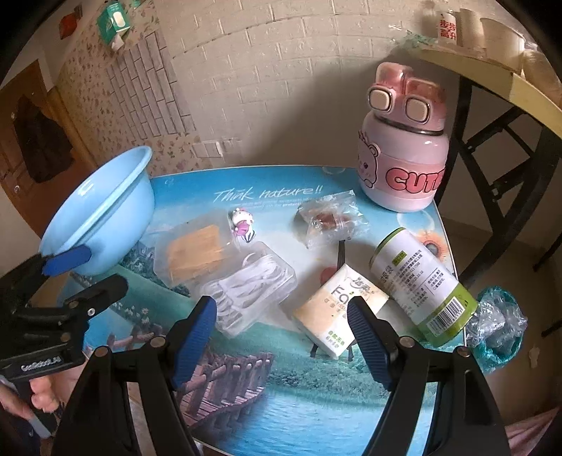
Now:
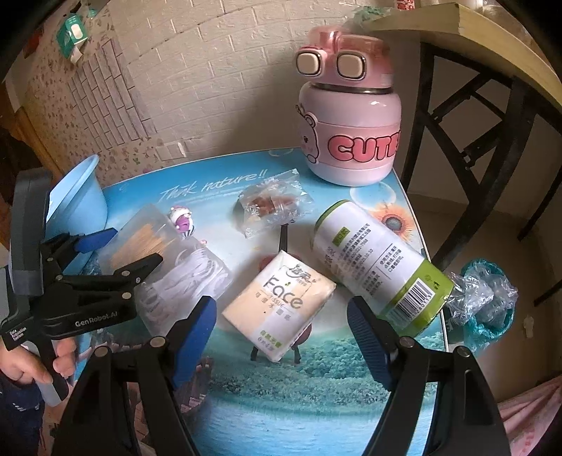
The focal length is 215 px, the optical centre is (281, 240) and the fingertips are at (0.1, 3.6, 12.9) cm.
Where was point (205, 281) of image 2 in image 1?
[274, 284]
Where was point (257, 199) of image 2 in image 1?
[320, 215]
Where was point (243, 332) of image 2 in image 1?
[313, 332]
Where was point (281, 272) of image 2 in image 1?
[346, 283]
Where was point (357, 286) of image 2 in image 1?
[406, 299]
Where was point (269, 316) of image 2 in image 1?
[336, 319]
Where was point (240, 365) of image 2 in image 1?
[300, 361]
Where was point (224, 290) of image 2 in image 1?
[288, 294]
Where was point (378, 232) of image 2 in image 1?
[427, 257]
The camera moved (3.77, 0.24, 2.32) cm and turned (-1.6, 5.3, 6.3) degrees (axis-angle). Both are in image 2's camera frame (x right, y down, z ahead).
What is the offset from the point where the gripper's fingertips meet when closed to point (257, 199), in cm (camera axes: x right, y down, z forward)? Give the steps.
Match in image 1: (320, 215)
Lens distortion: small
With the camera's turn undone = (320, 215) rotated by (1.6, -5.3, -6.3) degrees = (297, 206)
Parallax in x = 297 - 257 = 40 px
Pixels from centre = 297 - 281 = 16 px
Depth = (focal length * move right - pixels from centre * move ahead) / parallax = (215 * 3.77 - 16 * 2.32) / 40 = (810.55 - 37.12) / 40 = 773.43 / 40 = 19.3 cm
Right of the camera = (x - centre x) * depth / focal length = (257 - 281) * 19.3 / 215 = -2.2 cm
Down from the camera = (y - centre y) * depth / focal length = (199 - 240) * 19.3 / 215 = -3.7 cm
From the fingertips = (right, down, depth) - fingertips = (-2.2, -3.7, 19.3) - (0.1, 3.6, 12.9) = (-2.3, -7.3, 6.4) cm
Between the fingers? no
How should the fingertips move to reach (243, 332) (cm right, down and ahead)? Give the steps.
Match in image 1: (313, 332)
Lens distortion: too large to triangulate
Estimated depth ≈ 11.7 cm
Right of the camera ≈ -2.2 cm
Down from the camera ≈ 5.4 cm
From the fingertips = (right, down, depth) - fingertips = (-2.2, 5.4, 11.7) - (0.1, 3.6, 12.9) = (-2.3, 1.8, -1.2) cm
Between the fingers? maybe
